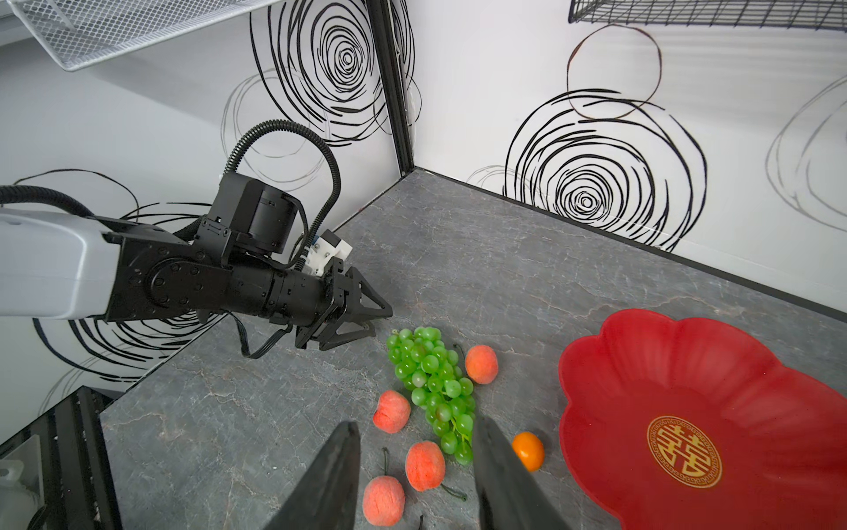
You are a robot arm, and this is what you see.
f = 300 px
For the red flower-shaped fruit bowl at (x=704, y=438) to come early in a sideways sweep across the picture, which side should the sweep start on, left or right?
Right.
Suppose you trimmed away the left half of the picture. Would most of the red flower-shaped fruit bowl at (x=704, y=438) remain?
Yes.
